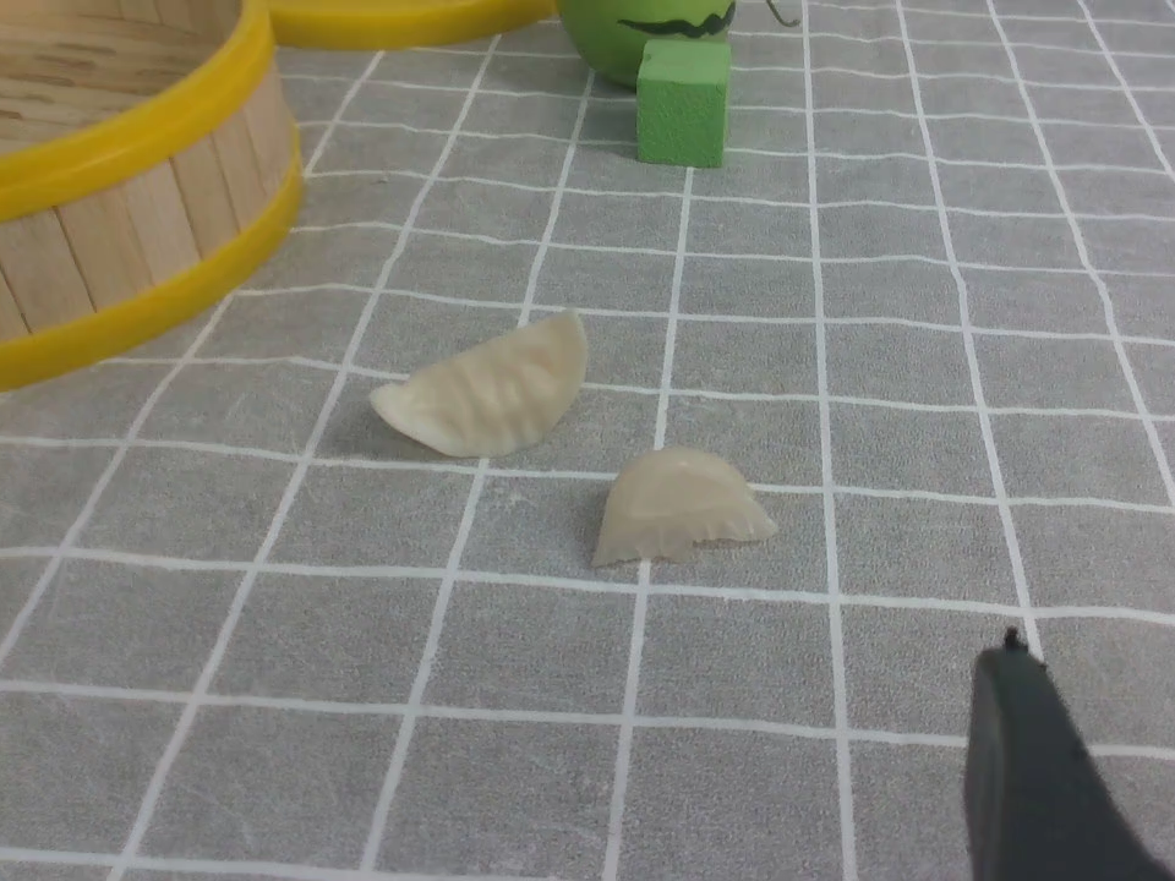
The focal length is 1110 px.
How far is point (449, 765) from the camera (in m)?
0.243
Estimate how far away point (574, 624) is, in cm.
27.2
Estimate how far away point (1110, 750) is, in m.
0.251
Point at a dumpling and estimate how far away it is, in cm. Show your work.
Location: (679, 508)
Edge pixels: (605, 508), (755, 499)
Size in the image = √((755 - 605)² + (508 - 499)²) = 150 px
True size ≈ 4.1 cm
Distance = focal length · true size / size in the image = 1110 · 4.1 / 150 = 30.3 cm
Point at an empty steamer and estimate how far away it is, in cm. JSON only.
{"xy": [100, 146], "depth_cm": 30.8}
